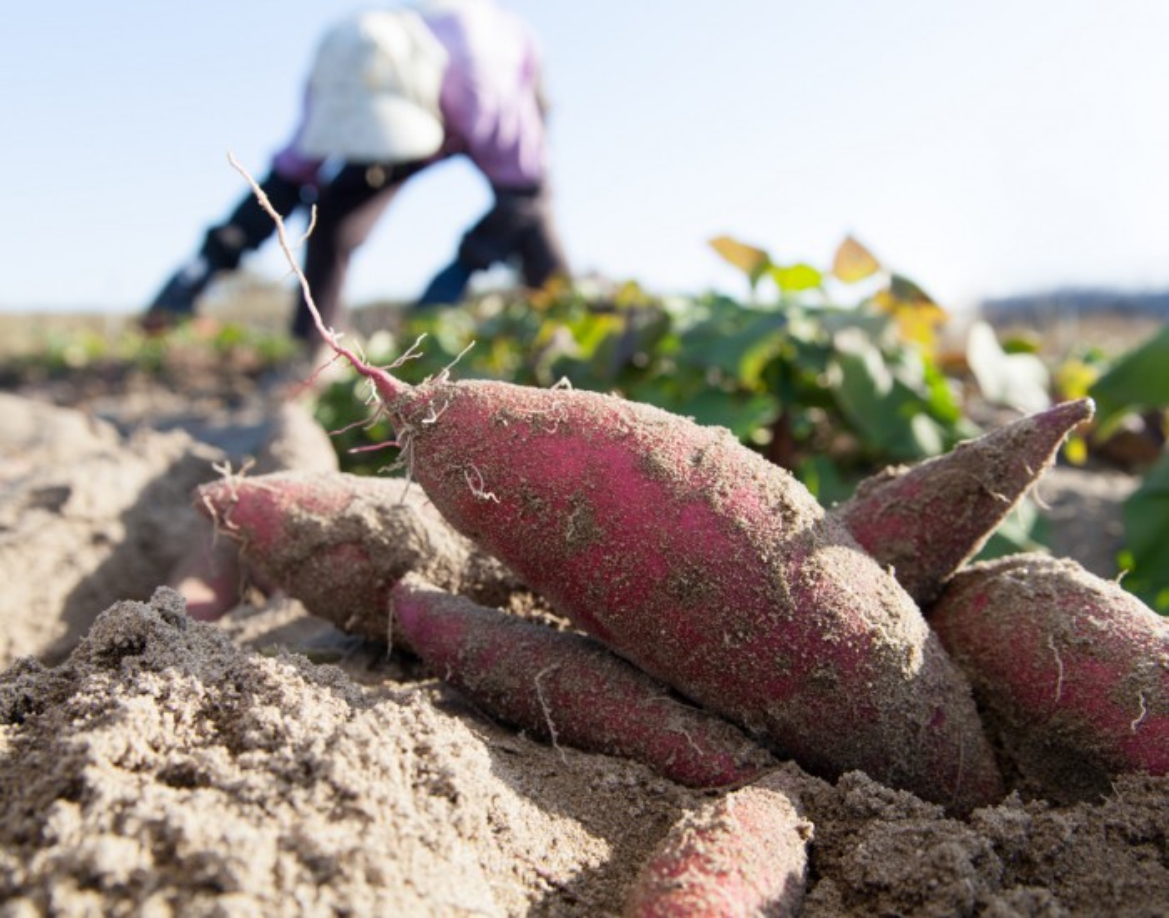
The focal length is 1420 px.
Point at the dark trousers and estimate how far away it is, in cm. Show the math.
Location: (373, 199)
Endpoints: (306, 242), (553, 226)
Apparent size = √((553 − 306)² + (242 − 226)²) = 248 px
Actual size ≈ 47.2 cm
Distance from the camera = focal length × actual size ÷ apparent size = 1420 × 47.2 ÷ 248 = 270.3 cm
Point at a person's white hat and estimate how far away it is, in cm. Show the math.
Location: (376, 90)
Endpoints: (344, 157), (411, 10)
Apparent size = √((411 − 344)² + (157 − 10)²) = 162 px
Actual size ≈ 26.4 cm
Distance from the camera = focal length × actual size ÷ apparent size = 1420 × 26.4 ÷ 162 = 231.4 cm
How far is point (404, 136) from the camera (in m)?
2.333
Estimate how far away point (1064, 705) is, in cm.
104.5
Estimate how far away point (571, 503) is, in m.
1.046
